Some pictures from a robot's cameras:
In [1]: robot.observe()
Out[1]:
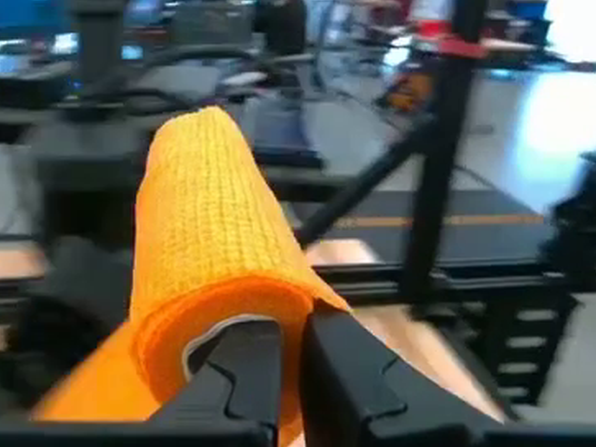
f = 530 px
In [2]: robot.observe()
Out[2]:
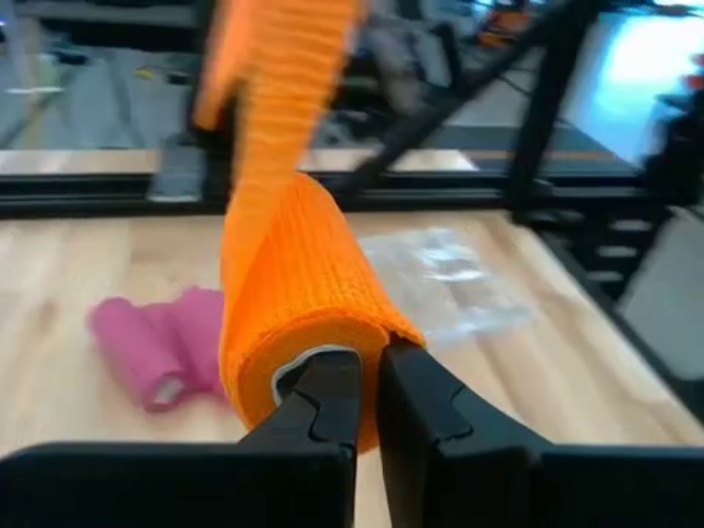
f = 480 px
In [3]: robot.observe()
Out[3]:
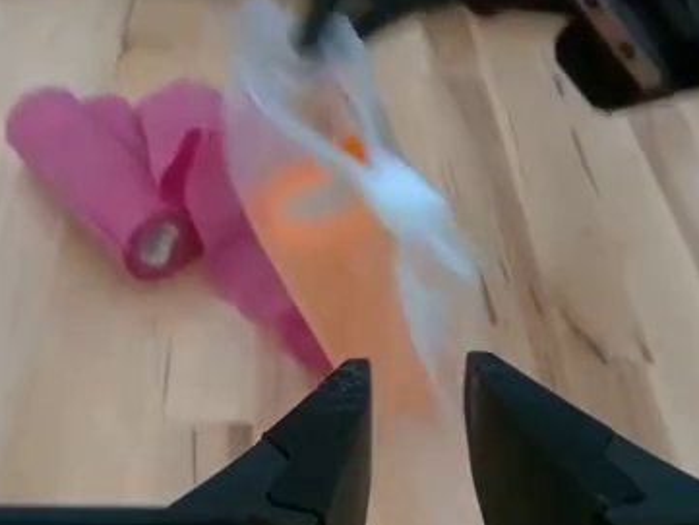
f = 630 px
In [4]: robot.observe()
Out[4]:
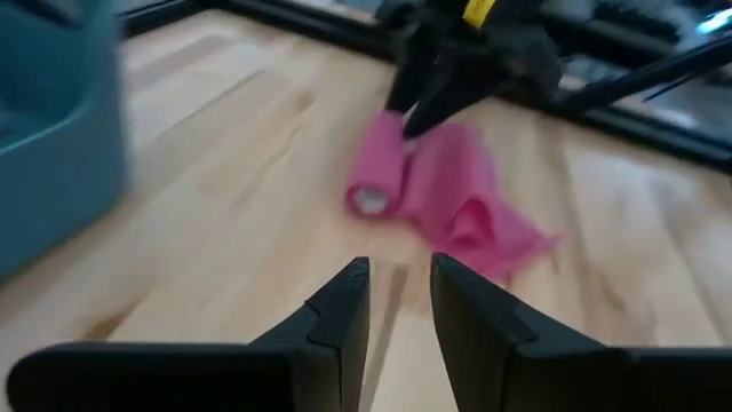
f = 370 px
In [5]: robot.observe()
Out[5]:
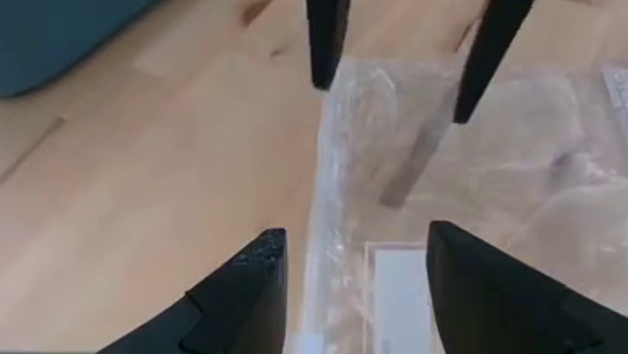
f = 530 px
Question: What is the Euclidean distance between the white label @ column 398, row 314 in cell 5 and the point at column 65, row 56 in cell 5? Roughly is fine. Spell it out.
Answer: twenty-two centimetres

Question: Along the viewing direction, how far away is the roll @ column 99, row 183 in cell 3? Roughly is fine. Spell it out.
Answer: twenty-six centimetres

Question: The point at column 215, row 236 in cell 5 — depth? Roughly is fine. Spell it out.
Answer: twenty-three centimetres

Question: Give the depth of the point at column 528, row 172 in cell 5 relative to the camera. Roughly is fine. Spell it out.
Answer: twenty-three centimetres

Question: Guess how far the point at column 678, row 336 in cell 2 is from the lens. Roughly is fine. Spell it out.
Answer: one hundred seventy-five centimetres

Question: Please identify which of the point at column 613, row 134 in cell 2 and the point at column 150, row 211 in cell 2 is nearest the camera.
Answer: the point at column 150, row 211 in cell 2

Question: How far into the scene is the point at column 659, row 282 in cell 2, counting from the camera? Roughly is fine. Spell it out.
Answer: two hundred two centimetres

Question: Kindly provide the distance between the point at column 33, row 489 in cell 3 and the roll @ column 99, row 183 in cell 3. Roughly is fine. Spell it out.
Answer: twelve centimetres

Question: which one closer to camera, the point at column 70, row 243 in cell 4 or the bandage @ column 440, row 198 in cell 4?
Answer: the point at column 70, row 243 in cell 4

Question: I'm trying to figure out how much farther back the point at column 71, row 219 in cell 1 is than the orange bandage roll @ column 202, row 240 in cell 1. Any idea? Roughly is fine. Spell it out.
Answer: seventeen centimetres

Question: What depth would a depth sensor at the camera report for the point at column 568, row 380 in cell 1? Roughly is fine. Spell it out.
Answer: one hundred ninety-five centimetres

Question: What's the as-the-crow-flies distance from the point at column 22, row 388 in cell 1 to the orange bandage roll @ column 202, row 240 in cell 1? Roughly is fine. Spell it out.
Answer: eighteen centimetres

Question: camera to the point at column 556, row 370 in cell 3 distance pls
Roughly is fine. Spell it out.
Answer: twenty-seven centimetres

